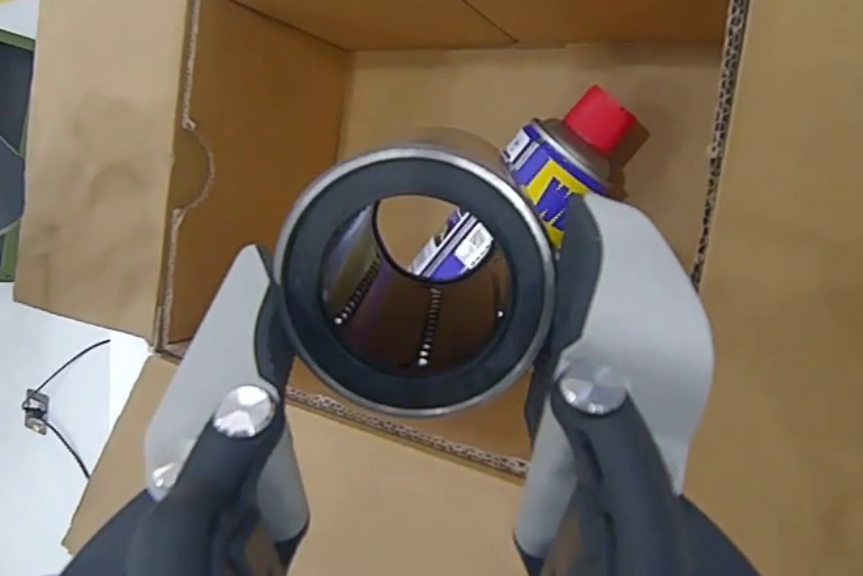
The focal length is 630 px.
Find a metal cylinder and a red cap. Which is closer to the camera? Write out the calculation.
Metal cylinder: at (404, 344), depth ≈ 12.3 cm
Red cap: at (594, 119), depth ≈ 35.3 cm
Depths: 12.3 < 35.3
Closer to the camera: metal cylinder
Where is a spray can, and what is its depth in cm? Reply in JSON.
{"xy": [560, 157], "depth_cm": 34.7}
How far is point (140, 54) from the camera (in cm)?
38.3
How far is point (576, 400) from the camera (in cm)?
8.1
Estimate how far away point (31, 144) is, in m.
0.418
